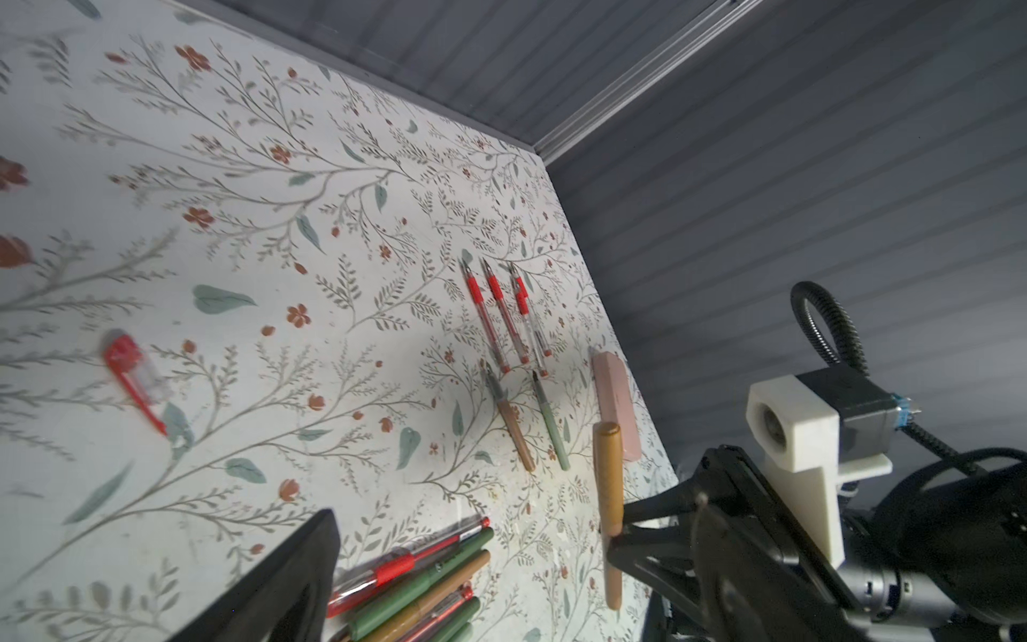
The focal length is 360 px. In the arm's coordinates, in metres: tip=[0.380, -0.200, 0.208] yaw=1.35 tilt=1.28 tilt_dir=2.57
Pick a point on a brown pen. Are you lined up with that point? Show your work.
Brown pen: pixel (504, 406)
Spot straight below the gripper: (251, 569)
Gap right in the picture ≈ 0.189 m
Gap up in the picture ≈ 0.150 m
Picture right, in the arm's axes = (cos(yaw), sin(yaw)) = (cos(1.35), sin(1.35)) = (0.219, 0.976)
Picture up, in the arm's axes = (-sin(yaw), cos(yaw)) = (-0.976, 0.219)
Move = gap right * picture right + gap up * picture up = 0.189 * (0.219, 0.976) + 0.150 * (-0.976, 0.219) = (-0.105, 0.217) m
Goal = tip + move = (0.380, -0.200) + (-0.105, 0.217) = (0.275, 0.017) m
Distance to move = sqrt((-0.105)^2 + 0.217^2) = 0.241 m
Lined up (within 0.02 m)? 0.241 >= 0.02, so no
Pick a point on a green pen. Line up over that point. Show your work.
Green pen: pixel (539, 393)
Spot straight below the gripper: (251, 569)
Gap right in the picture ≈ 0.256 m
Gap up in the picture ≈ 0.192 m
Picture right, in the arm's axes = (cos(yaw), sin(yaw)) = (cos(1.35), sin(1.35)) = (0.219, 0.976)
Picture up, in the arm's axes = (-sin(yaw), cos(yaw)) = (-0.976, 0.219)
Move = gap right * picture right + gap up * picture up = 0.256 * (0.219, 0.976) + 0.192 * (-0.976, 0.219) = (-0.131, 0.292) m
Goal = tip + move = (0.380, -0.200) + (-0.131, 0.292) = (0.249, 0.092) m
Distance to move = sqrt((-0.131)^2 + 0.292^2) = 0.320 m
Lined up before the move (within 0.02 m)? 0.320 >= 0.02, so no
